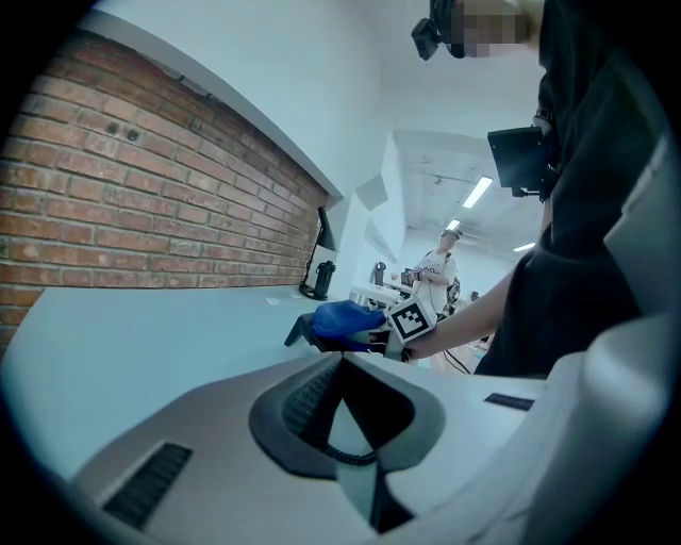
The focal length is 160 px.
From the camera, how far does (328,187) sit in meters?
0.940

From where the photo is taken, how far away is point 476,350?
341.4cm

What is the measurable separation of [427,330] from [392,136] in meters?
1.535

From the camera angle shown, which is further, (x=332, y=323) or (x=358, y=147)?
(x=358, y=147)

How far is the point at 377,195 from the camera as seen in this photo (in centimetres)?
119.4

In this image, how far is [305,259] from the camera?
1.056m

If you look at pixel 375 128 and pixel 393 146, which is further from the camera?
pixel 393 146

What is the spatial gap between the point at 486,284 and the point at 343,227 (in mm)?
6261

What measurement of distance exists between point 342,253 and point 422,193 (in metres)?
4.000

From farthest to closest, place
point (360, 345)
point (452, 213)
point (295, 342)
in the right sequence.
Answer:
point (452, 213)
point (295, 342)
point (360, 345)

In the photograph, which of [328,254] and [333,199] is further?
[333,199]

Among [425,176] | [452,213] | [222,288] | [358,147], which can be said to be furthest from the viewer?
[452,213]

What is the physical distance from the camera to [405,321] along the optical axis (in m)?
0.271

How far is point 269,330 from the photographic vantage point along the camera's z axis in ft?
1.365

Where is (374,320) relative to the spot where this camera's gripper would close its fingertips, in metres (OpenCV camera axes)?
(0.059, 0.049, 0.212)

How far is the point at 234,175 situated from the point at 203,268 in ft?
1.238

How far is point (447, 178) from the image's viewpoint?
2.926 m

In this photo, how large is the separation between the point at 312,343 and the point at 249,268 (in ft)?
1.753

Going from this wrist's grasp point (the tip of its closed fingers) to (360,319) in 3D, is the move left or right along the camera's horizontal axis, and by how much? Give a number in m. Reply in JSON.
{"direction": "right", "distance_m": 0.030}

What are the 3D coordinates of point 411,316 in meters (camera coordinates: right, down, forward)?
(0.124, 0.080, 0.269)

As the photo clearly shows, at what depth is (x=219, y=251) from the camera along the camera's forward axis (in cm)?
54.1

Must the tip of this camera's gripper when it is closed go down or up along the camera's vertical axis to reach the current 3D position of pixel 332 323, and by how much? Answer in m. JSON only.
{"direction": "down", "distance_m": 0.053}

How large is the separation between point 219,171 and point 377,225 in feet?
6.264

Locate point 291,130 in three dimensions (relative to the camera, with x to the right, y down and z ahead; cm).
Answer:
(-20.4, -56.9, 50.8)

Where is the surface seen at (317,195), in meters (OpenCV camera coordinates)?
(-0.158, -0.499, 0.984)

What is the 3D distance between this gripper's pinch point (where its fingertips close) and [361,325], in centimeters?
21.7

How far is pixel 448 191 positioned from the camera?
3377 mm
